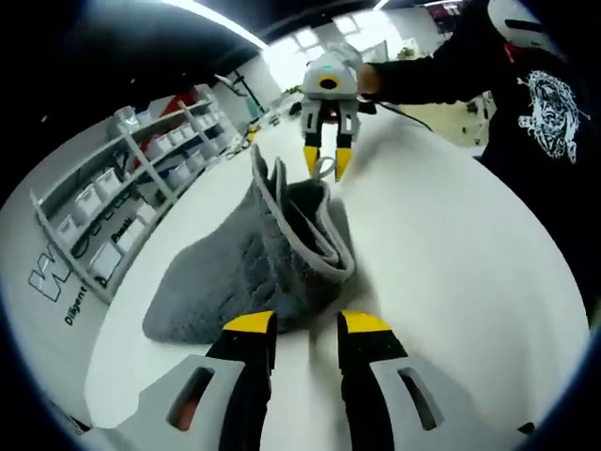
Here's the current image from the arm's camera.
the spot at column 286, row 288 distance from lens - 0.14 metres.
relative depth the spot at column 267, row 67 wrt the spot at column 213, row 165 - 3.04 metres.
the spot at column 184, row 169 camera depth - 2.63 metres.
